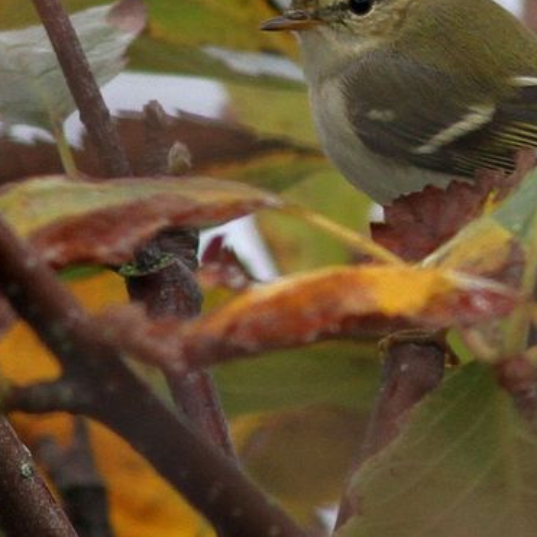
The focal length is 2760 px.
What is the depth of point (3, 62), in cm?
58.8
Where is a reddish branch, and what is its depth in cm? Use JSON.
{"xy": [110, 154], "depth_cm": 55.8}
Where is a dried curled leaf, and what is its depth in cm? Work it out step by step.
Pixel: (340, 307)
Endpoints: (172, 335), (513, 290)
Size in pixels = sqrt((513 - 172)**2 + (335 - 290)**2) = 344 px
Actual size ~ 5.4 cm
Depth = focal length * actual size / size in pixels = 2760 * 5.4 / 344 = 43.3 cm
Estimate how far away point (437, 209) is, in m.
0.511
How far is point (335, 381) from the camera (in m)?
0.653
